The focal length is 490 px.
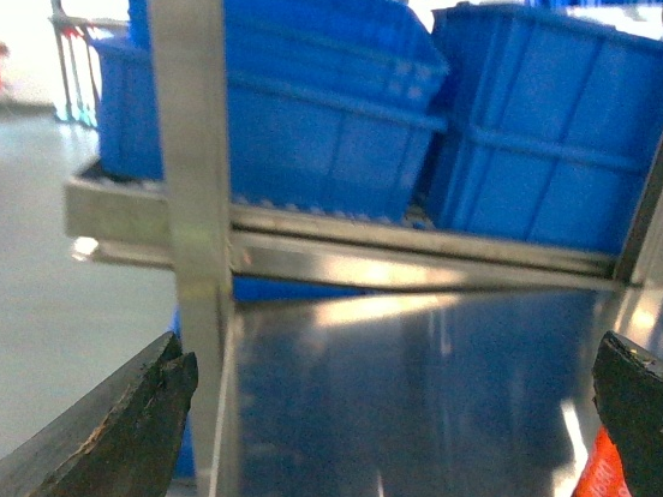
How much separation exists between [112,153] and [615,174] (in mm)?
706

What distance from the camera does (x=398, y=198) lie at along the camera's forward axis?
728 mm

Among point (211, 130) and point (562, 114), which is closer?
point (211, 130)

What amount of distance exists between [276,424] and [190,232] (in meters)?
0.246

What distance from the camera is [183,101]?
48.7cm

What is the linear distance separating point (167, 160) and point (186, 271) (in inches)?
5.39

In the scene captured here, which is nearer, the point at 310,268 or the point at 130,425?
the point at 130,425

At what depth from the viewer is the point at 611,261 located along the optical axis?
28.21 inches

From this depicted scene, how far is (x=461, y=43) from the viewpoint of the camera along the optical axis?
0.694 metres

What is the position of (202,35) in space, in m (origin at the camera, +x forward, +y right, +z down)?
(0.459, -0.123, -0.203)

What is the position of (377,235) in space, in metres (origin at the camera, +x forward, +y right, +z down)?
(0.649, 0.061, -0.017)

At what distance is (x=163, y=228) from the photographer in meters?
0.597

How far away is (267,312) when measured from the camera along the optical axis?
57.0 cm

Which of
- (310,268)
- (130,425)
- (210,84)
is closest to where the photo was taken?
(130,425)

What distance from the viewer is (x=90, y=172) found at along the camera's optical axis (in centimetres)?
62.1

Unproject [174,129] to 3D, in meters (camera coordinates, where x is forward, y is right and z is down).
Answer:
(0.500, -0.162, -0.123)

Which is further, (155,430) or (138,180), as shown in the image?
(138,180)

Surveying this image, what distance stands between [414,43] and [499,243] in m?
0.326

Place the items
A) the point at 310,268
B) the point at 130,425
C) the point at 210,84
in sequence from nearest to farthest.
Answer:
the point at 130,425, the point at 210,84, the point at 310,268

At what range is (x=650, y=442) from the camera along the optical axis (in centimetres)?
8.2

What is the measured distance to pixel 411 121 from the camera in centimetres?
66.7

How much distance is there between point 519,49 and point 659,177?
0.254 m

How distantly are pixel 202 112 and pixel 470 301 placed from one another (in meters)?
0.397
